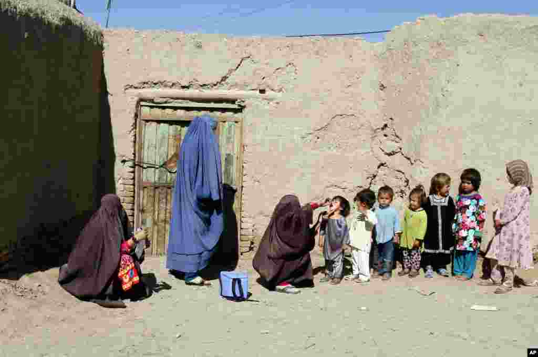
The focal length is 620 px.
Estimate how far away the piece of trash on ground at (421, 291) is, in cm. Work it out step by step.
Edge pixels: (410, 289), (435, 293)
Physical span ≈ 24.2 cm
Span in the image = √((435 - 410)² + (293 - 289)²) = 25 px
Depth = focal length · physical span / span in the image = 620 · 24.2 / 25 = 600.2 cm
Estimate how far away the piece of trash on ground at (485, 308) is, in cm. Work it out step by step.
Edge pixels: (470, 307), (497, 308)
Physical span ≈ 23.5 cm
Span in the image = √((497 - 470)² + (308 - 307)²) = 27 px
Depth = focal length · physical span / span in the image = 620 · 23.5 / 27 = 539.6 cm
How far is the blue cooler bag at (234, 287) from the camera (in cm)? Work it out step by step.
Edge pixels: (219, 285), (249, 285)
Physical span ≈ 26.0 cm
Span in the image = 249 - 219 = 30 px
Depth = focal length · physical span / span in the image = 620 · 26.0 / 30 = 537.3 cm
